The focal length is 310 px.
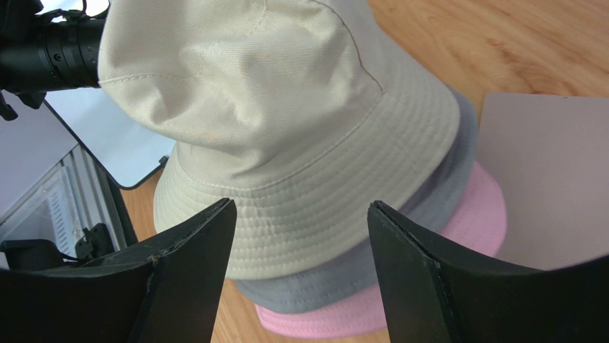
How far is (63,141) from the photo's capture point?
62.6 cm

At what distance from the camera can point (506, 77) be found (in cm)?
35.5

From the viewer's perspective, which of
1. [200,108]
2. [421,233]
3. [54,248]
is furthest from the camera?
[54,248]

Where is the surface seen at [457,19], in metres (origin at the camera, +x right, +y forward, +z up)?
(0.206, 0.398, 0.197)

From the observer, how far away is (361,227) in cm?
18.8

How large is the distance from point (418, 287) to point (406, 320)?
0.059ft

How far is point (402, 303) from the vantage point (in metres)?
0.097

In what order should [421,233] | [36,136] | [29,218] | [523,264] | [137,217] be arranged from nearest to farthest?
1. [421,233]
2. [523,264]
3. [137,217]
4. [36,136]
5. [29,218]

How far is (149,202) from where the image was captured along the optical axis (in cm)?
52.1

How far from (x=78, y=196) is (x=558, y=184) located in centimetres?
74.8

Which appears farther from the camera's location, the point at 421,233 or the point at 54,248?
the point at 54,248

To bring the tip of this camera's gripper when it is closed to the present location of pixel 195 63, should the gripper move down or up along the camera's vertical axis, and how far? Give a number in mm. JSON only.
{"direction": "up", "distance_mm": 77}

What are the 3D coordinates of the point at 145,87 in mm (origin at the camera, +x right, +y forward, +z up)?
(-86, 168, 46)

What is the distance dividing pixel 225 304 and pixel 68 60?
0.328m

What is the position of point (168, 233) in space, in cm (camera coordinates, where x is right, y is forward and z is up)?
(-4.3, 9.8, -2.0)

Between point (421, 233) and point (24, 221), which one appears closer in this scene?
point (421, 233)

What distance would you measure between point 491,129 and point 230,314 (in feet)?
1.288

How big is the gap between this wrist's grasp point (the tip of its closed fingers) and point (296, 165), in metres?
0.037

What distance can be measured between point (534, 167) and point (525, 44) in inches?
6.05

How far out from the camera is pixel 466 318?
61mm

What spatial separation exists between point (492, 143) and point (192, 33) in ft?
1.059

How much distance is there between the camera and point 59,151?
637mm

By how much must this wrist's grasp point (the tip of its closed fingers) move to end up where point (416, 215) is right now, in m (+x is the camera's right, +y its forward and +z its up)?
(0.080, 0.060, -0.014)

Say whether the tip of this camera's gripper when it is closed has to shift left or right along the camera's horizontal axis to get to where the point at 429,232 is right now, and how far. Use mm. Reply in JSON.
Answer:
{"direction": "right", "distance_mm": 42}

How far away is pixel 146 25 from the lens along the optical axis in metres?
0.165

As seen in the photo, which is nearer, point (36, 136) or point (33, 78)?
point (33, 78)

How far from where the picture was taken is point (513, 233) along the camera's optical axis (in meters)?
0.300
